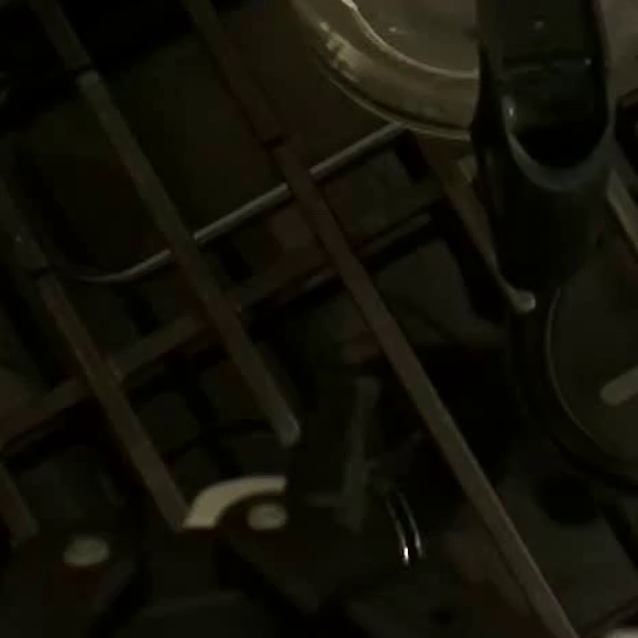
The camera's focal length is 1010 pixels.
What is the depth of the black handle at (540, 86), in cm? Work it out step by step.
True size: about 3.4 cm
Opposite edges: (481, 85), (609, 89)
Size in the image = sqrt((609 - 481)^2 + (89 - 85)^2) = 128 px
Distance = focal length * true size / size in the image = 1010 * 3.4 / 128 = 26.8 cm
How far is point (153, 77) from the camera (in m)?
0.41
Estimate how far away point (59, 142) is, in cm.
40.7
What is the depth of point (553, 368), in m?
0.41
